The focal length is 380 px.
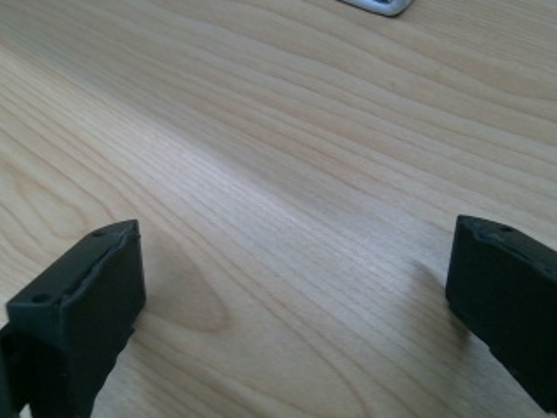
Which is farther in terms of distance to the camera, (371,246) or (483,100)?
(483,100)

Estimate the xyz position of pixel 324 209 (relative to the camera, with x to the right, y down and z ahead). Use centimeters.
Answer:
(1.4, 0.0, 11.9)

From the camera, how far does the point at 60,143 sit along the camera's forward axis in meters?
0.128

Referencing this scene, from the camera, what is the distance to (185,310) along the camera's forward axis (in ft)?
0.336

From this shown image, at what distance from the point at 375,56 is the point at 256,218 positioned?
87 mm

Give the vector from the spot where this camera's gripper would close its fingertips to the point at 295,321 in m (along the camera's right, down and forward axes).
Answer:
(0.000, 0.024, -0.011)

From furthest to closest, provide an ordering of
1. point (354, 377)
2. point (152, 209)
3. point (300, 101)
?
point (300, 101) > point (152, 209) > point (354, 377)

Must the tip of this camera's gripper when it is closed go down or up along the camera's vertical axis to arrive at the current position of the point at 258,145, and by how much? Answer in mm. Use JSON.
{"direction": "up", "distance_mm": 28}

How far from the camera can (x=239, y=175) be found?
0.124 m

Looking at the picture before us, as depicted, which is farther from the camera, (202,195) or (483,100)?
(483,100)

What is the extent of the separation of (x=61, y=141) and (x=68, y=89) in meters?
0.026

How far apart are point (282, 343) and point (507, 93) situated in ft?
0.410

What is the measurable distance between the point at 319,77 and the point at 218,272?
0.085 meters

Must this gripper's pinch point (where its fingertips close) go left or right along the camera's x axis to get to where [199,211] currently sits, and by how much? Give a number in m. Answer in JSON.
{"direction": "left", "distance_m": 0.029}

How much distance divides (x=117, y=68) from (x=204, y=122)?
0.046 meters

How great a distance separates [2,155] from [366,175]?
123mm

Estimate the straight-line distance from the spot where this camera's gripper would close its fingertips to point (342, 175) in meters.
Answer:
0.027

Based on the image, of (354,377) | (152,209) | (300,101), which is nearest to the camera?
(354,377)

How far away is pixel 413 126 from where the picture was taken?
5.35 inches

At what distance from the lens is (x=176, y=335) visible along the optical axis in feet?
0.326

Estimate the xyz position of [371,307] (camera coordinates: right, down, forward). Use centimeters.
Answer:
(2.5, 2.7, 10.5)

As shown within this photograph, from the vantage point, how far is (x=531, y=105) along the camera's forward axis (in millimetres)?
143

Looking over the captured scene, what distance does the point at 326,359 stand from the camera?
0.321ft

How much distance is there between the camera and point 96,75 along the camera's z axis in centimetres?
14.4

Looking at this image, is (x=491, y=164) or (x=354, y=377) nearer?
(x=354, y=377)

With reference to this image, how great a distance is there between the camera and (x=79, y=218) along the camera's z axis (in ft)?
0.375

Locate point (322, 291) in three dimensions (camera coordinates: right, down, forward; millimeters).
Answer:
(12, 23, 106)
